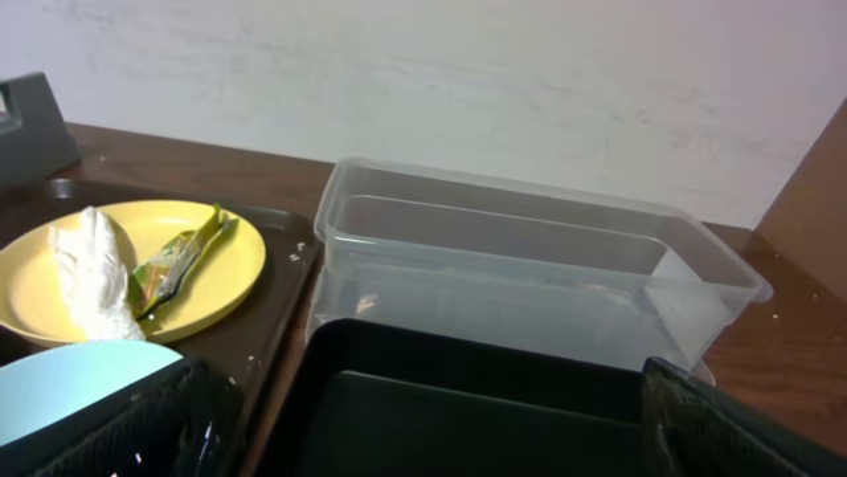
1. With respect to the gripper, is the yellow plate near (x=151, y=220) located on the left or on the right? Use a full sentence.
In this image, the yellow plate near (x=151, y=220) sits on the gripper's left.
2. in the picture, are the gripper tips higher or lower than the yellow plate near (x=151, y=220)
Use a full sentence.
In the picture, the gripper tips appear lower than the yellow plate near (x=151, y=220).
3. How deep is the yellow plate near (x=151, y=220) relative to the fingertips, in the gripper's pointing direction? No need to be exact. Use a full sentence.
Along the gripper's pointing direction, the yellow plate near (x=151, y=220) lies ahead of the fingertips by 29 centimeters.
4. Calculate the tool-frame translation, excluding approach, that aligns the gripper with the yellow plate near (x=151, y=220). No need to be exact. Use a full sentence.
Aligning the claw with the yellow plate near (x=151, y=220) in the gripper's frame takes 25 centimeters to the left and 8 centimeters down.
